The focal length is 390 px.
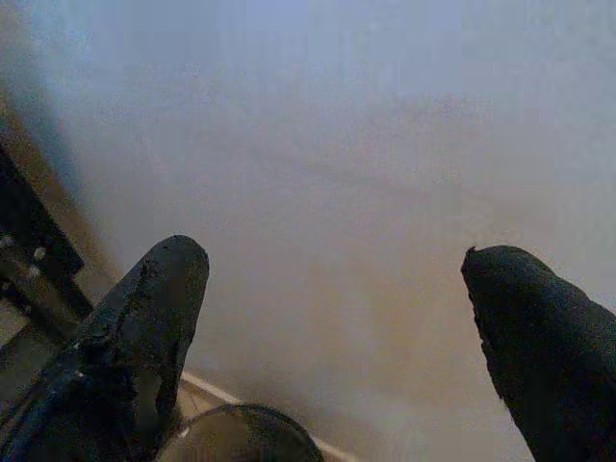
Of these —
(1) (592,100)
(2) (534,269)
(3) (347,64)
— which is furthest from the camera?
(3) (347,64)

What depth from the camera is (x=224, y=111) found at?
26.0cm

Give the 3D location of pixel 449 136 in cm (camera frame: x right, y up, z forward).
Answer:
(7.4, 4.7, 20.1)

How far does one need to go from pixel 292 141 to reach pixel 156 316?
0.645 feet

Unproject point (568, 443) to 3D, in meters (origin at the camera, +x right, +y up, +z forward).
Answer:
(0.043, -0.036, 0.064)

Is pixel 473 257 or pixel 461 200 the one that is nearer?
pixel 473 257

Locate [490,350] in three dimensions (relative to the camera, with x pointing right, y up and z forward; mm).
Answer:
(42, -29, 90)

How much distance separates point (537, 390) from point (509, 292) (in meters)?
0.02

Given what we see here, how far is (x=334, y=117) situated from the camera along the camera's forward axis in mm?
225

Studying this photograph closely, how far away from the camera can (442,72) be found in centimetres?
18.0

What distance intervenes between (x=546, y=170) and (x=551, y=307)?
0.477ft

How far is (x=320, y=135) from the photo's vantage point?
9.40 inches

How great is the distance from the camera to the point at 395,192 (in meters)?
0.24

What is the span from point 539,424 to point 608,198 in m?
0.16

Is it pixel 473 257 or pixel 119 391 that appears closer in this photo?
pixel 119 391

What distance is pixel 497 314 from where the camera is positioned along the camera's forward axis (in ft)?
0.28

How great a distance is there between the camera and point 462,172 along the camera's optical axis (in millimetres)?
213

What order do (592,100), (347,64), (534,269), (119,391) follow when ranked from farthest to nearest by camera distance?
(347,64)
(592,100)
(534,269)
(119,391)

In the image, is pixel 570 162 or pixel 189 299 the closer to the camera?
pixel 189 299

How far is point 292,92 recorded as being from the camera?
226mm

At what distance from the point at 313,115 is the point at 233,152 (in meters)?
0.08

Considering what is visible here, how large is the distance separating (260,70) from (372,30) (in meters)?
0.07

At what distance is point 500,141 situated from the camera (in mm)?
191
